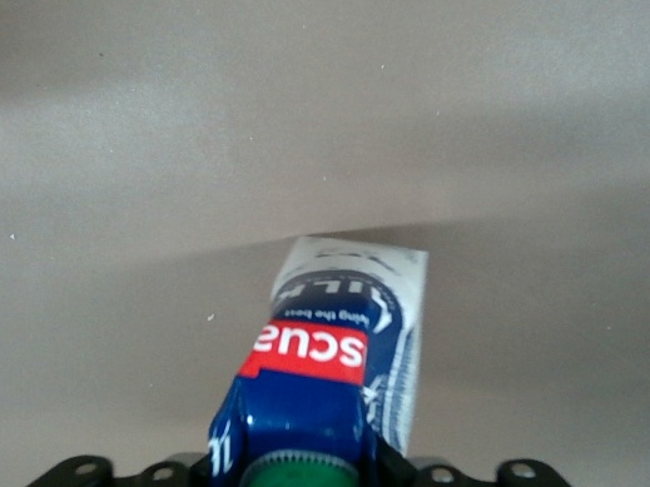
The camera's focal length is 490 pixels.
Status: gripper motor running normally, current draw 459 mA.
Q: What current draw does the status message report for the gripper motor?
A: The reported current draw is 459 mA.
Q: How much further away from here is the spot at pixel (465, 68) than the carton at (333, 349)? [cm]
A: ~13.8 centimeters
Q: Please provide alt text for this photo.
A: A blue and white carton with a red label and a green cap lies on a plain greyish-brown surface between dark gripper fingers.
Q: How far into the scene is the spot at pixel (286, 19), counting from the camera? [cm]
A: ~27.1 centimeters
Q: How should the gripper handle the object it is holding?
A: Grip it gently to avoid crushing it.
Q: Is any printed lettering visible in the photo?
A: Yes, there is.
